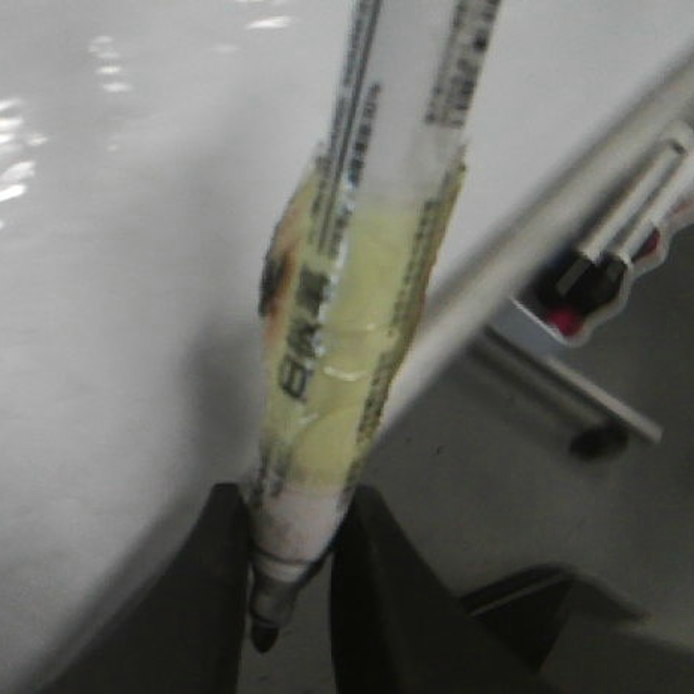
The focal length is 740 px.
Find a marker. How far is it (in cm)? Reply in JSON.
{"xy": [355, 300], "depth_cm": 8.2}
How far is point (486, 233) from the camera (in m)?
0.20
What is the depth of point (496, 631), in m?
0.89
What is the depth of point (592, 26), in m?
0.21
